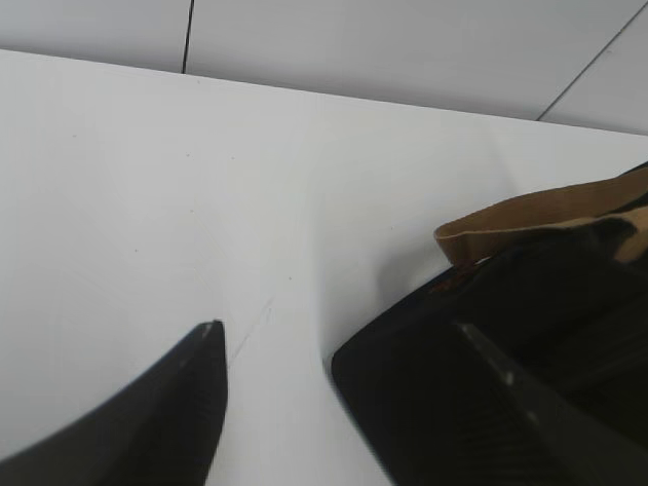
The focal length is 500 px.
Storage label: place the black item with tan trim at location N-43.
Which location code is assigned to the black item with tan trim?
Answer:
The assigned location code is N-43.
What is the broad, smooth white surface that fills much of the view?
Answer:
It appears to be a tabletop.
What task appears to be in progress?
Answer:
Handling a black fabric-like item
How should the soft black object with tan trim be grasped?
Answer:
It should be gripped gently but securely by a folded edge or the tan trim.
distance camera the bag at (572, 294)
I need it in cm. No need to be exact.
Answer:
17
